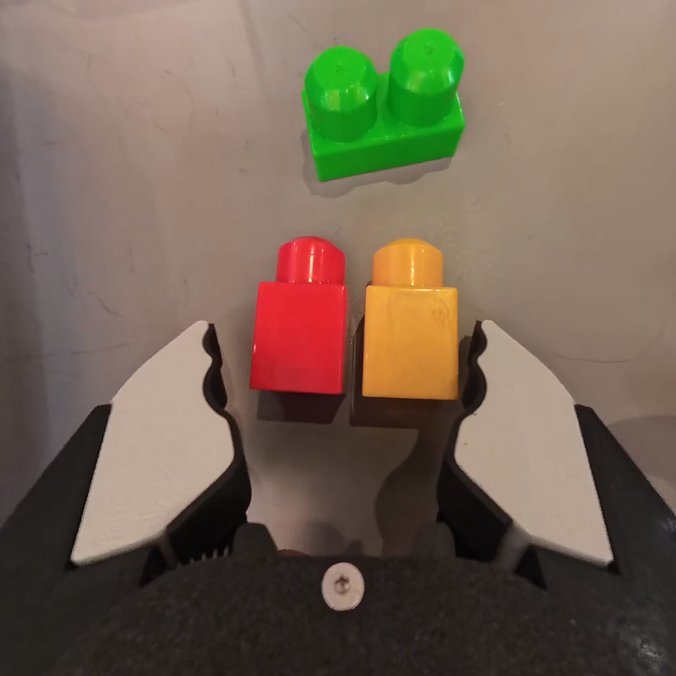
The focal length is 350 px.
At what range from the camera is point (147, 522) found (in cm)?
6.1

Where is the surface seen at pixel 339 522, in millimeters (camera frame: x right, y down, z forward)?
(1, 74, 139)

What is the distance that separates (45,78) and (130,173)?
0.237ft

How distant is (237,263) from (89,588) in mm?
129

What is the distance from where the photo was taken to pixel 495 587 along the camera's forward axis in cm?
4.7

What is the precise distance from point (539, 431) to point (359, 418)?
78 mm

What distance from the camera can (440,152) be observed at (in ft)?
0.51

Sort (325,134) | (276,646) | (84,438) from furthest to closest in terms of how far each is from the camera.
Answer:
(325,134)
(84,438)
(276,646)

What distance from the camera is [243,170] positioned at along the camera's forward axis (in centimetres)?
16.7

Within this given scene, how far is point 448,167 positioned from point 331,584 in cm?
16.5

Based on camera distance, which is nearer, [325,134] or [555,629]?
[555,629]

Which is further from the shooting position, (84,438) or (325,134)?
(325,134)

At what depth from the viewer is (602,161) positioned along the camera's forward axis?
0.500ft

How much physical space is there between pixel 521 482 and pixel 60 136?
24.0cm

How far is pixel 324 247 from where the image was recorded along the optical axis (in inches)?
5.12

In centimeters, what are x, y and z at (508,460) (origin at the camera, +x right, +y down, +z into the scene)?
(3.5, 2.5, 7.0)

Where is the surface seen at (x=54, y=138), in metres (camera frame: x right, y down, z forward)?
(-0.138, -0.098, 0.178)

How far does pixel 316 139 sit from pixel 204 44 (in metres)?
0.09

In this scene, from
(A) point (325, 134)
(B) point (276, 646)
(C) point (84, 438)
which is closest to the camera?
(B) point (276, 646)

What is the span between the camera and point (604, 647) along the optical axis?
0.04 m

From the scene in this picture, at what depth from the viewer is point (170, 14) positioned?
184 millimetres

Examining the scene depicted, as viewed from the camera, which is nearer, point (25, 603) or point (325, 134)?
point (25, 603)

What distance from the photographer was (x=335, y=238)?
15.8 cm
